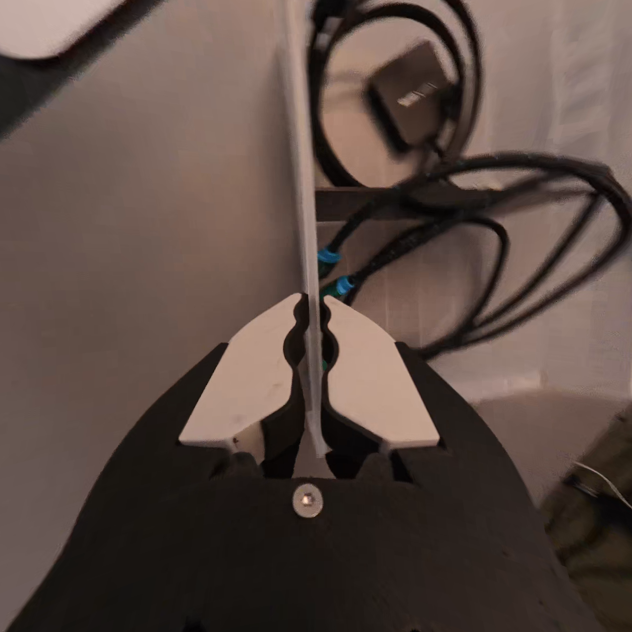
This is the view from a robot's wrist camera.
Which is the more distant of the translucent plastic bin near (301, 171) and the point at (285, 170)?
the point at (285, 170)
Which is the more distant of the point at (87, 175) and the point at (164, 457)?
the point at (87, 175)
Which is the more distant of the point at (570, 128) and the point at (53, 186)?
the point at (570, 128)
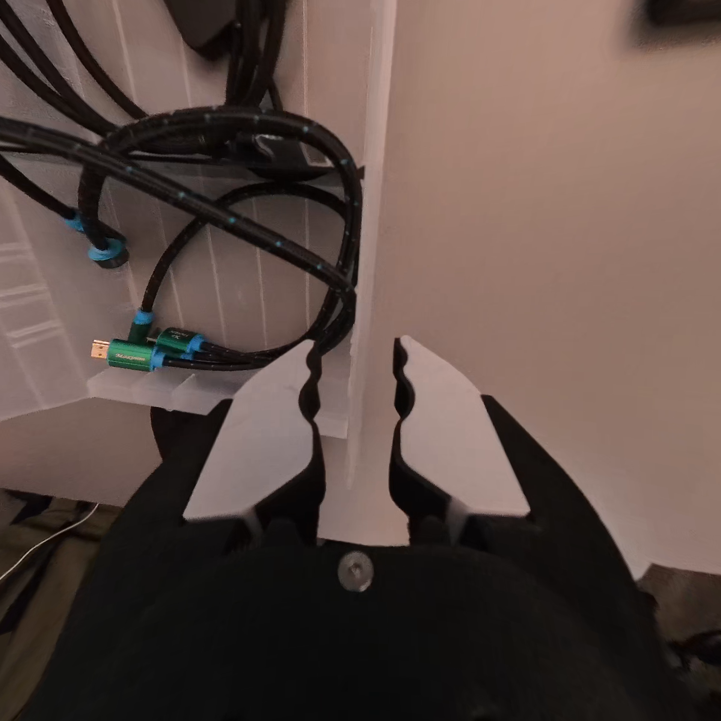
Which is the more distant of the point at (301, 263) and the table near (546, 234)?
the table near (546, 234)
Which is the more distant of the point at (439, 512) and the point at (324, 411)?
the point at (324, 411)
Which is the more distant of the point at (695, 688) and the point at (597, 95)?
the point at (695, 688)
